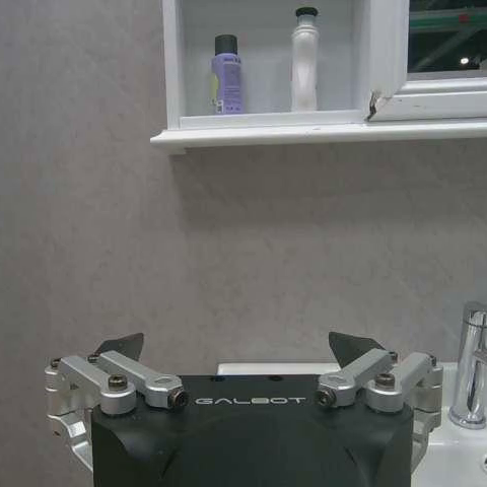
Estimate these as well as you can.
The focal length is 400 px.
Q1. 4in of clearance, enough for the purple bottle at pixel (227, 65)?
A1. Yes.

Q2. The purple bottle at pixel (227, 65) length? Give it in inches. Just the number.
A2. 4.4

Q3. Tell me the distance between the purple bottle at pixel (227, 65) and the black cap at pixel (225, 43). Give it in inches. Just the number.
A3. 1.3

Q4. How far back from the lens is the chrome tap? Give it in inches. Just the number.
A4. 22.0

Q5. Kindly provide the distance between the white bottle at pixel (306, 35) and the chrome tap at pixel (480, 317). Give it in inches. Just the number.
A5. 18.2

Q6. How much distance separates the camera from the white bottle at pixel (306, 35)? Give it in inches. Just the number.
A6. 21.3

